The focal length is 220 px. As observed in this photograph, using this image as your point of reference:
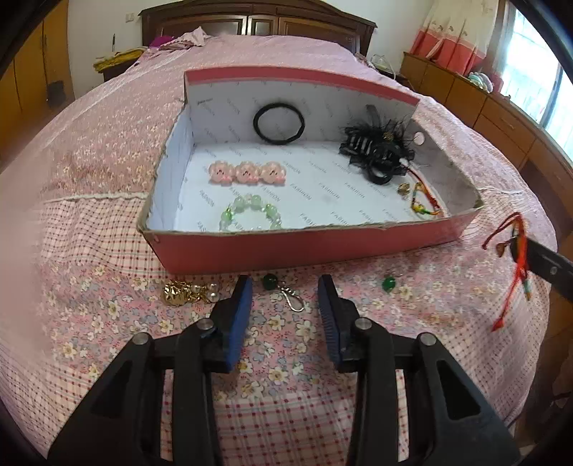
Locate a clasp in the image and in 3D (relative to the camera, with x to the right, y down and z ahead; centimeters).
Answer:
[282,286], at (0.0, 3.6, 13.3)

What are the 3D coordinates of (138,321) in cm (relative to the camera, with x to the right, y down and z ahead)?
(-8.8, 5.6, 10.3)

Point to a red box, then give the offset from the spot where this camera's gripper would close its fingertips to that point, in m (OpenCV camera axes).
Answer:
(286,247), offset (0.002, -0.025, -0.016)

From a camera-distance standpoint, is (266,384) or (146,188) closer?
(266,384)

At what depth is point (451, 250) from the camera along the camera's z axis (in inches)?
6.52

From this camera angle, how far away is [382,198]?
0.196 meters

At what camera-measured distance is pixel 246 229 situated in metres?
0.157

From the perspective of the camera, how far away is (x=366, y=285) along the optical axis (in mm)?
136

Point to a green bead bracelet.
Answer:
[250, 212]

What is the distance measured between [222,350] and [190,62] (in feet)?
3.208

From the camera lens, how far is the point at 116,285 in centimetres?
11.3

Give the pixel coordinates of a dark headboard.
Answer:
(258, 21)

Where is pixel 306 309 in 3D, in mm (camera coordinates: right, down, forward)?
(14, 48, 125)

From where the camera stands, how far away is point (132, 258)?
0.131m

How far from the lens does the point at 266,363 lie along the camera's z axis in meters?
0.104

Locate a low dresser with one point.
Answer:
[501, 118]

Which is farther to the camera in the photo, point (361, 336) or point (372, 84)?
point (372, 84)

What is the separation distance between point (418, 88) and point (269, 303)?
241.9cm

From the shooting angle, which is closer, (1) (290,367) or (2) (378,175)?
(1) (290,367)

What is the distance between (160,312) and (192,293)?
0.025 meters

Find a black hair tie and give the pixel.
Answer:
[279, 123]

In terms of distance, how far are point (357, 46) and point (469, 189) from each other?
6.841 feet

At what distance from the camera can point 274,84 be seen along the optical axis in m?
0.185
